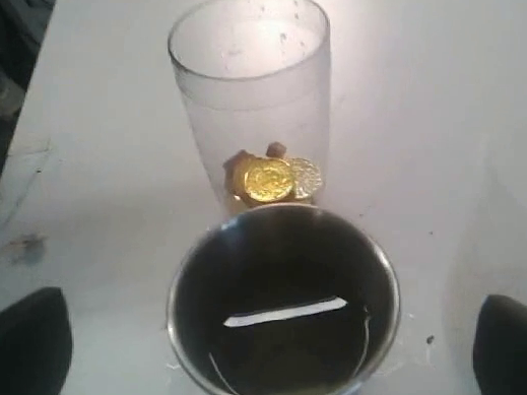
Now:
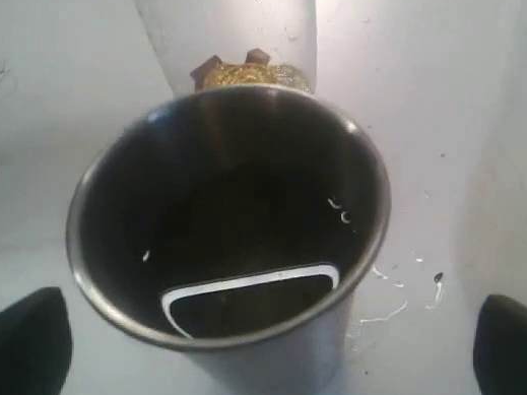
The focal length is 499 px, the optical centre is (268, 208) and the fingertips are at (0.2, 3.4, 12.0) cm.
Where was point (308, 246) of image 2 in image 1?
[332, 321]
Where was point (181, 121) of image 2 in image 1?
[244, 229]
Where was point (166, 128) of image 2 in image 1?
[233, 233]
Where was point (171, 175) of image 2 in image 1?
[232, 266]
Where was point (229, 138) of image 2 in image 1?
[277, 238]
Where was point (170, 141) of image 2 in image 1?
[235, 242]
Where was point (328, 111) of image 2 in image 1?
[360, 234]
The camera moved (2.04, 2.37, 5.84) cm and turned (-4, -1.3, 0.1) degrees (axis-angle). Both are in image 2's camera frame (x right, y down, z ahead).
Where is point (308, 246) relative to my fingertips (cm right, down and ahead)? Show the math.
In image 1: (332, 321)
Lens distortion: small
Without the rotation = (332, 321) rotated by (4, 1.3, -0.1) degrees = (343, 285)
Shift in y = 285 - 246 = 39 px
Pixels from centre = 285 - 208 = 77 px
Depth = (focal length · move down - pixels from centre · move ahead) / shift = (499 · 2.37 - 77 · 5.84) / 39 = (1182.63 - 449.68) / 39 = 732.95 / 39 = 18.8 cm
Right of the camera = (x - centre x) · depth / focal length = (308 - 268) · 18.8 / 499 = 1.5 cm
Down from the camera = (y - centre y) · depth / focal length = (246 - 208) · 18.8 / 499 = 1.4 cm
From the fingertips = (right, down, depth) - fingertips = (1.5, 1.4, 18.8) - (0.2, 3.4, 12.0) = (1.3, -2.0, 6.8) cm
Between the fingers? no
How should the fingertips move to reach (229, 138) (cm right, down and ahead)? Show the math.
In image 1: (277, 238)
Lens distortion: small
Without the rotation = (277, 238) rotated by (4, 1.3, -0.1) degrees = (288, 203)
Shift in y = 203 - 138 = 65 px
Pixels from centre = 203 - 208 = -5 px
Depth = (focal length · move down - pixels from centre · move ahead) / shift = (499 · 2.37 - (-5) · 5.84) / 65 = (1182.63 - (-29.2)) / 65 = 1211.83 / 65 = 18.6 cm
Right of the camera = (x - centre x) · depth / focal length = (229 - 268) · 18.6 / 499 = -1.5 cm
Down from the camera = (y - centre y) · depth / focal length = (138 - 208) · 18.6 / 499 = -2.6 cm
From the fingertips = (right, down, depth) - fingertips = (-1.5, -2.6, 18.6) - (0.2, 3.4, 12.0) = (-1.7, -6.0, 6.6) cm
Between the fingers? no
